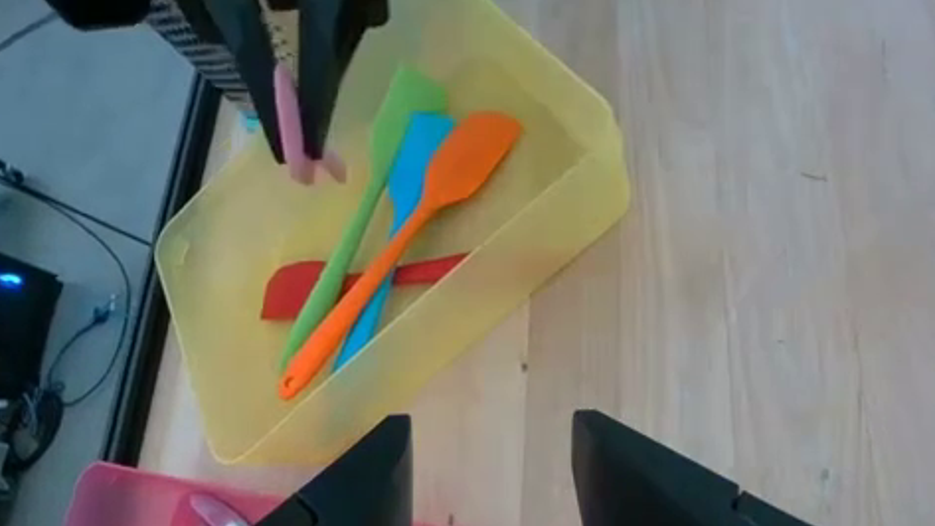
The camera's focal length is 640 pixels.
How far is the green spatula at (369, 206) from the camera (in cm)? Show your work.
Physical size ~ 16.2 cm
Opposite edges: (319, 324), (425, 78)
Size in the image = sqrt((425 - 319)**2 + (324 - 78)**2) = 268 px
Depth = focal length * physical size / size in the image = 640 * 16.2 / 268 = 38.7 cm
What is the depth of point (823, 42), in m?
0.296
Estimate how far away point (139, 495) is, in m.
0.390
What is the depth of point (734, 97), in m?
0.311
